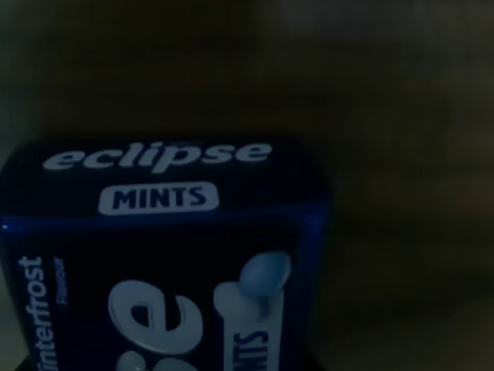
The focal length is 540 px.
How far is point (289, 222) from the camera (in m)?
0.061
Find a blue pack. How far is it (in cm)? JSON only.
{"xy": [159, 232], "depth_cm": 6.1}
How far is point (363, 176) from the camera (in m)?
0.080
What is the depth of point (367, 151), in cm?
7.8
